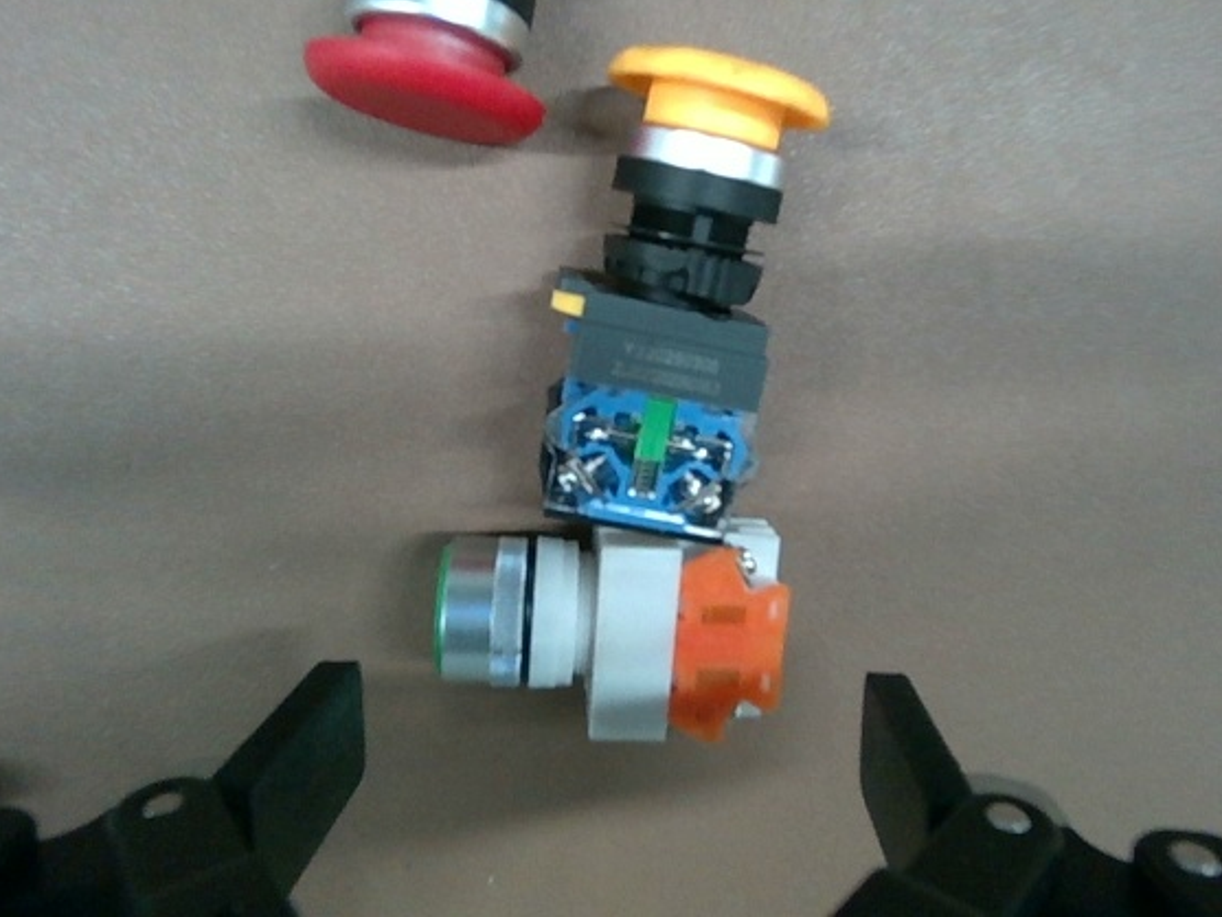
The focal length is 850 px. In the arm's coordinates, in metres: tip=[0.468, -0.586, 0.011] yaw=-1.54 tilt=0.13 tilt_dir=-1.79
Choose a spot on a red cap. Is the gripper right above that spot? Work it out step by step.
Red cap: at (420, 73)
Spot straight below the gripper: (613, 721)
Offset right in the picture ≈ -0.027 m
Offset up in the picture ≈ 0.116 m
Picture right, in the arm's axes = (cos(yaw), sin(yaw)) = (cos(-1.54), sin(-1.54)) = (0.031, -1.000)
Picture up, in the arm's axes = (-sin(yaw), cos(yaw)) = (1.000, 0.031)
Move = offset right × picture right + offset up × picture up = -0.027 × (0.031, -1.000) + 0.116 × (1.000, 0.031) = (0.115, 0.031) m
Target = tip + move = (0.468, -0.586) + (0.115, 0.031) = (0.583, -0.555) m
Length of the move = √(0.115² + 0.031²) = 0.119 m
Lined up (within 0.02 m)? 0.119 ≥ 0.02, so no
